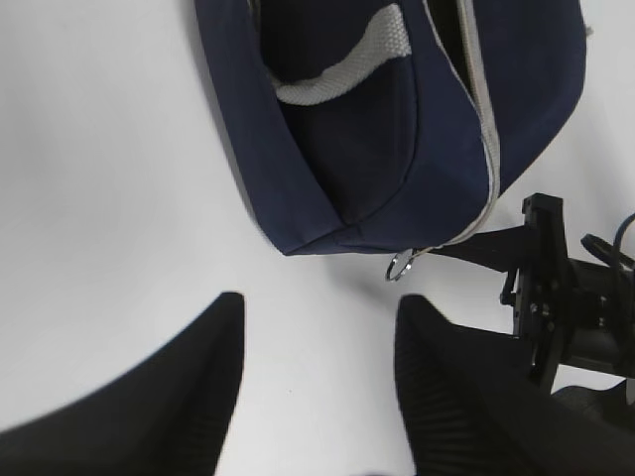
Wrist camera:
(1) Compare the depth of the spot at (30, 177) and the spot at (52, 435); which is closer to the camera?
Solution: the spot at (52, 435)
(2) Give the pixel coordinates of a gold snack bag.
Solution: gold snack bag not found
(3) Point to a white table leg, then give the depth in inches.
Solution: not in the image
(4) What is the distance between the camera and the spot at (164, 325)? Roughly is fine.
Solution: approximately 14 inches
